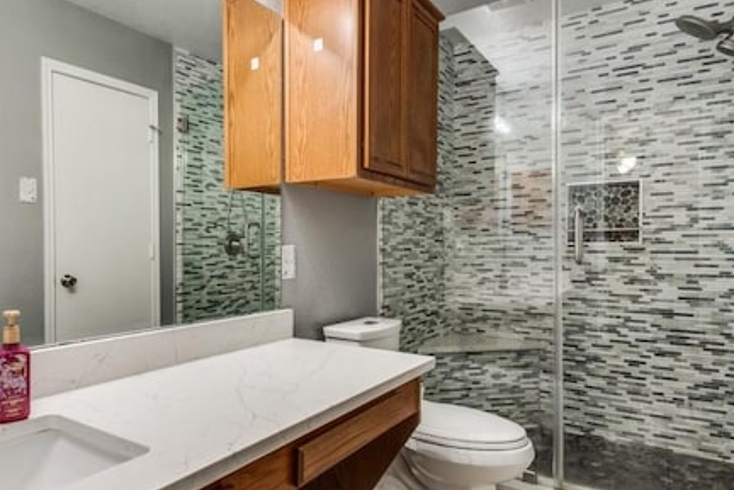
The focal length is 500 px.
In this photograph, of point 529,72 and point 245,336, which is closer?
point 245,336

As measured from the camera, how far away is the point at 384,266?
8.24 ft

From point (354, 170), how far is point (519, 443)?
1.08 metres

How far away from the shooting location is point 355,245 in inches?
89.0

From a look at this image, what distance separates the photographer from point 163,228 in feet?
4.38

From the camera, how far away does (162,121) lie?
1.33 metres

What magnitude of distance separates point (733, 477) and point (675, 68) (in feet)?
6.18

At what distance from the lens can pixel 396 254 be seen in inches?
103

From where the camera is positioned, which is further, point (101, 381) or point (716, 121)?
point (716, 121)

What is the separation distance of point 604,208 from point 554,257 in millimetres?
331

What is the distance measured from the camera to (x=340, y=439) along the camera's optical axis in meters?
1.09

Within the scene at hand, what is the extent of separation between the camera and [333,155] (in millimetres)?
1703

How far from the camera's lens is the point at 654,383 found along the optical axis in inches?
103

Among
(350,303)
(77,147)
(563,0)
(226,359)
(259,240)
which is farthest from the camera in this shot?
(563,0)

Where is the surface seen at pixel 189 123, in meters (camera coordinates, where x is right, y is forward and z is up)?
(-0.53, 1.42, 0.36)

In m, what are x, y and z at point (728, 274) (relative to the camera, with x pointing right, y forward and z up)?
(1.62, 2.48, -0.14)

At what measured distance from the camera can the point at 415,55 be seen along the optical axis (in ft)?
6.67

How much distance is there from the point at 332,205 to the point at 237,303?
0.66 metres

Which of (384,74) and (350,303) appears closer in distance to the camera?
(384,74)

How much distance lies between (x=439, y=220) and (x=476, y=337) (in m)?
0.69

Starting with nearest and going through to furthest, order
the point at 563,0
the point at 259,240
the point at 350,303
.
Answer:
the point at 259,240
the point at 350,303
the point at 563,0

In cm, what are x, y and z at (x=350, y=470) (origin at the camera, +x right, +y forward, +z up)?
(-6, 156, -71)

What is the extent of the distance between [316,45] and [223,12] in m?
0.34
